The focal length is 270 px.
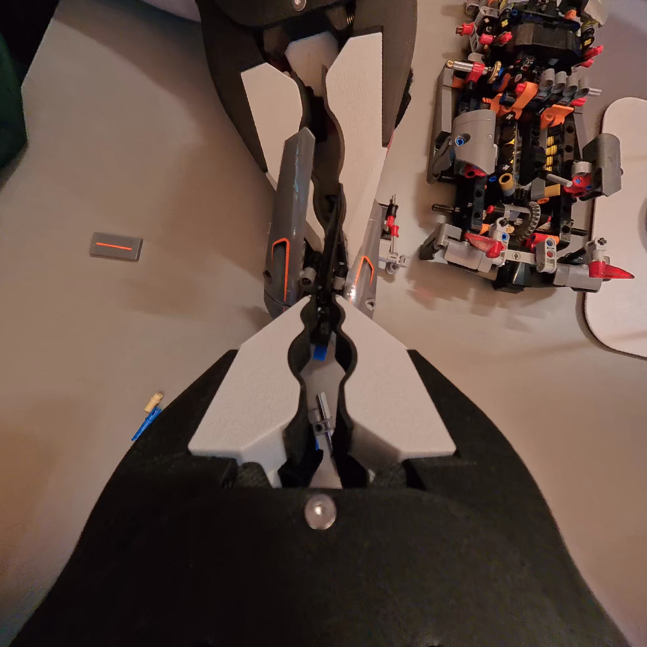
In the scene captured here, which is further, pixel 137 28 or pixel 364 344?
pixel 137 28

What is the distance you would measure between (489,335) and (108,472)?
281 millimetres

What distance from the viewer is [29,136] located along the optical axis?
0.200 metres

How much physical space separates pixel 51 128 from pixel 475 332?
0.352 metres

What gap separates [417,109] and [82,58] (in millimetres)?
267

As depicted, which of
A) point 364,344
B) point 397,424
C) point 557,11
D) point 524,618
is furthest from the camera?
point 557,11

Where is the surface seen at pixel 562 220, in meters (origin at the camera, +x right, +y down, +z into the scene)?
(0.169, -0.073, 0.192)

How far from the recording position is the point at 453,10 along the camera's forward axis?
0.793 feet

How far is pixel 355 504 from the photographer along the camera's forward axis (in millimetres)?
50

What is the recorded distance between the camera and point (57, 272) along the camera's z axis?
189 millimetres

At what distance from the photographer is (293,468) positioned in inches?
7.23

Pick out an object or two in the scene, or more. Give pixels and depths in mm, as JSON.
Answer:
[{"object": "car chassis", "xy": [518, 168], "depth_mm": 198}, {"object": "body-panel subassembly", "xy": [292, 224], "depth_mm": 130}]

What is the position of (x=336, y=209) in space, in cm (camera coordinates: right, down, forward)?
(0.7, -5.9, 14.1)

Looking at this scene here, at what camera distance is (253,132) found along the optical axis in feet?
0.439

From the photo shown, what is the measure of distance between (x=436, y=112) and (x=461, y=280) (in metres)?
0.137

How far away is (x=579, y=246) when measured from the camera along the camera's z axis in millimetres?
221

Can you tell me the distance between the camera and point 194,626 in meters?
0.037

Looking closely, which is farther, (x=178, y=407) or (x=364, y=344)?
(x=364, y=344)
